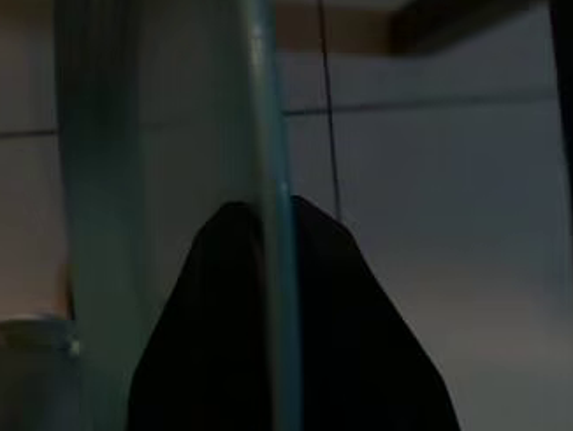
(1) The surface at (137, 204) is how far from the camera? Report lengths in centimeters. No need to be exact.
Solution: About 17 centimeters.
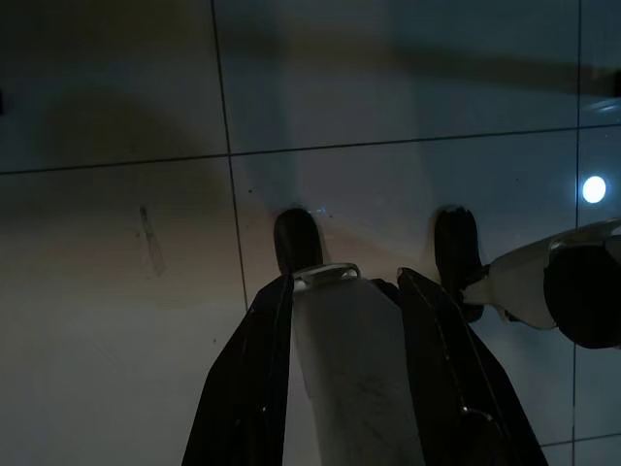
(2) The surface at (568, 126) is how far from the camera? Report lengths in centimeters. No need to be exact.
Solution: About 69 centimeters.
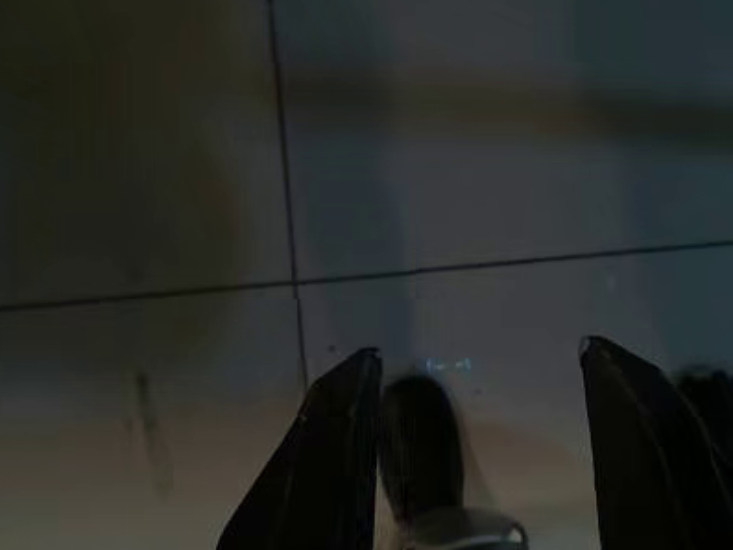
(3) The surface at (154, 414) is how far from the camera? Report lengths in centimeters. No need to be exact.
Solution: About 67 centimeters.
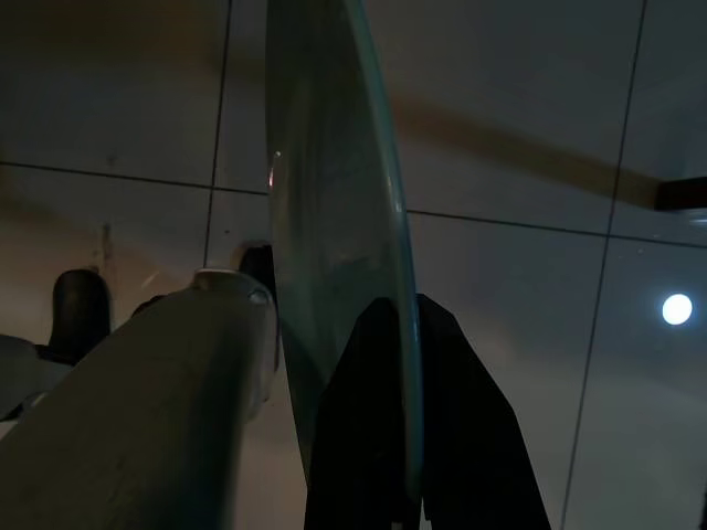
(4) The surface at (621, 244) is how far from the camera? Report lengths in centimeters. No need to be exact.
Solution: About 69 centimeters.
